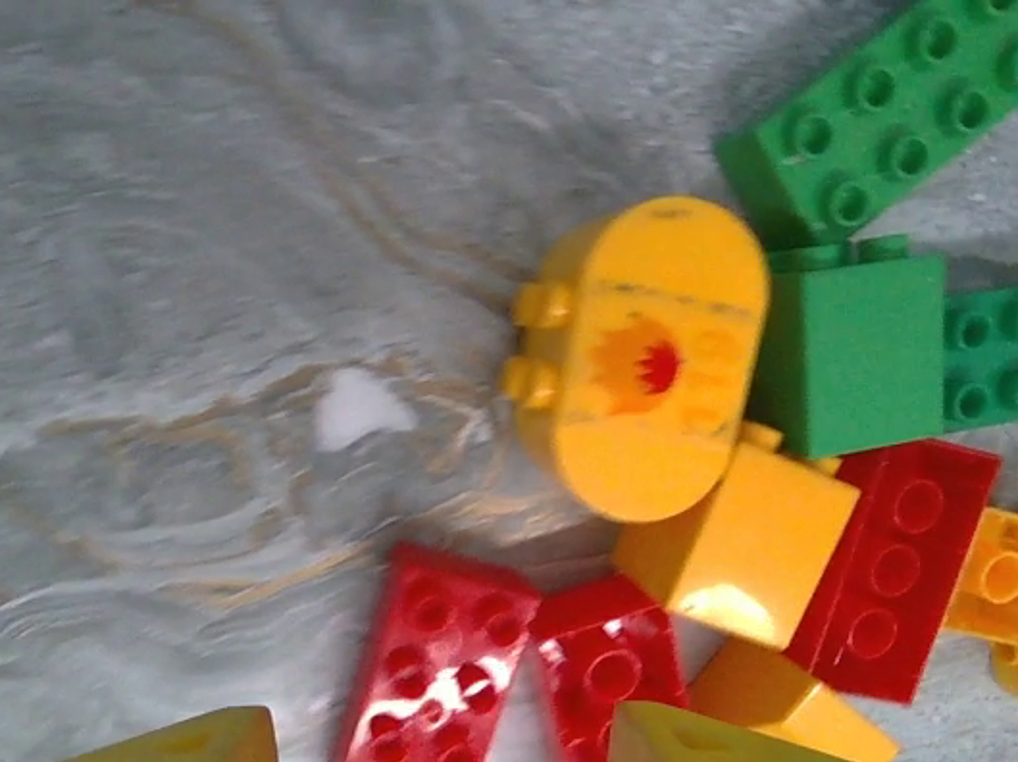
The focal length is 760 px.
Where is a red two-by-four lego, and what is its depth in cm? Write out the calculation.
Location: (437, 695)
Edges: (358, 678), (497, 720)
Apparent span = √((497 - 358)² + (720 - 678)²) = 145 px
Physical span ≈ 3.3 cm
Depth = focal length × physical span / apparent span = 760 × 3.3 / 145 = 17.3 cm
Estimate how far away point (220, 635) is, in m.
0.18
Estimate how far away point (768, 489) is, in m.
0.16
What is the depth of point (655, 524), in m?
0.17
